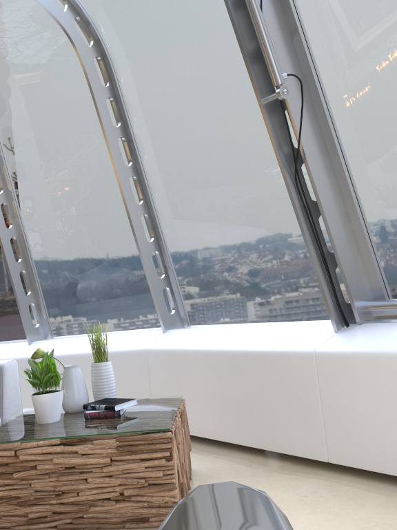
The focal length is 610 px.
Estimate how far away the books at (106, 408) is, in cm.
316.3
